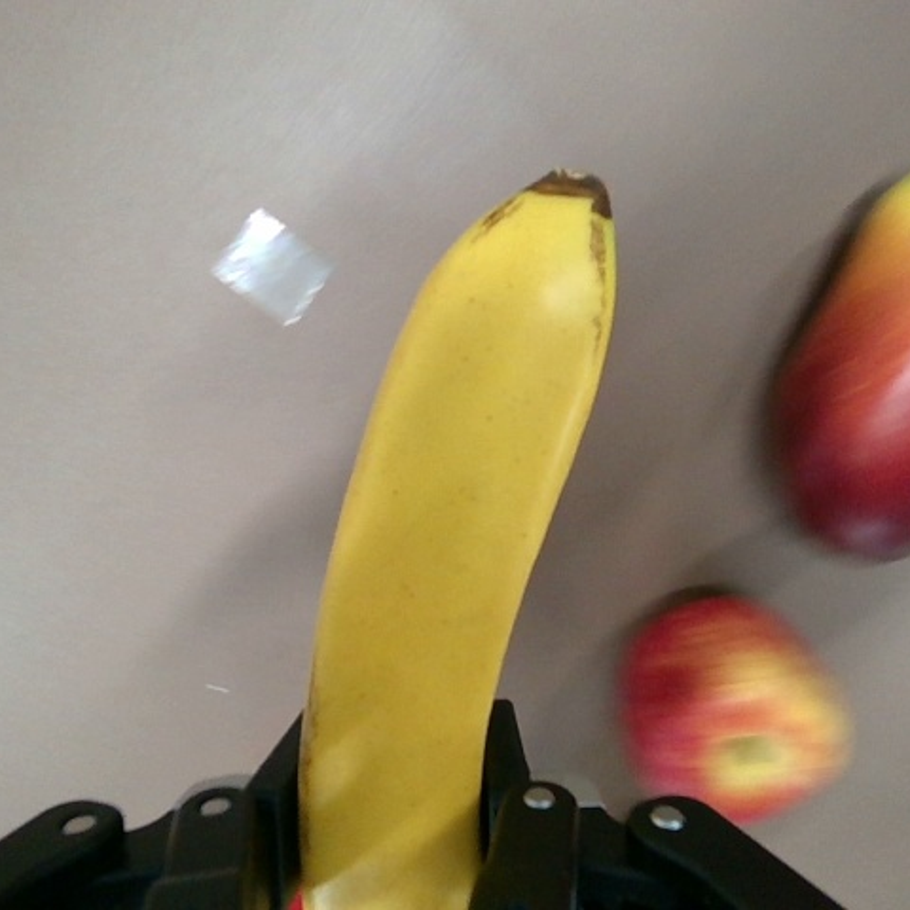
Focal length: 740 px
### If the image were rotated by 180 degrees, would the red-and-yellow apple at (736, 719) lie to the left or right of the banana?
left

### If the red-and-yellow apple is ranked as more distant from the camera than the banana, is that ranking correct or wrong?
correct

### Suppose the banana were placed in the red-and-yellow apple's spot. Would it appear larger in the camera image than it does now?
no

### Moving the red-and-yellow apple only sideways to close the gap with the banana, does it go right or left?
left

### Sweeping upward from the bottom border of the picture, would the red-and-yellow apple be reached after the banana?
no

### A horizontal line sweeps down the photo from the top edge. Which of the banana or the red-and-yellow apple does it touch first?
the banana

